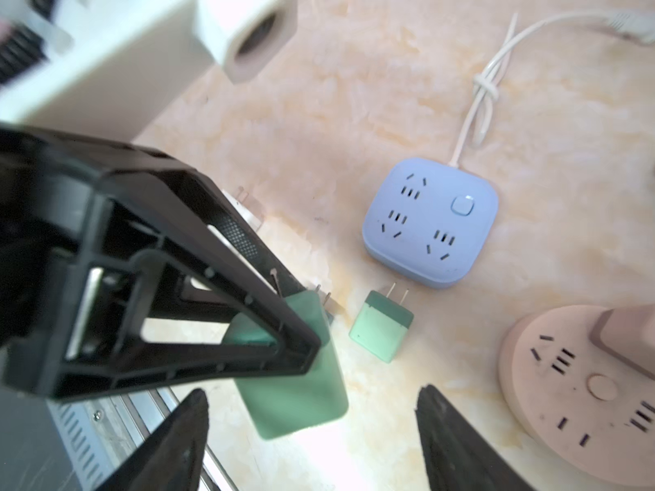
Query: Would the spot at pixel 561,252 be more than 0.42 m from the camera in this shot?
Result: no
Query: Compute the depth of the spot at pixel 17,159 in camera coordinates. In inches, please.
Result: 2.4 in
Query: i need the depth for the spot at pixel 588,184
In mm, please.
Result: 257 mm
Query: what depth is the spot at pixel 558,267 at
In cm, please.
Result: 24.3 cm
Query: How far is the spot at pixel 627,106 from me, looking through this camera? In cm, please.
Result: 26.9 cm
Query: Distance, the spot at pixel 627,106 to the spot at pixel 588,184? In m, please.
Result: 0.083 m
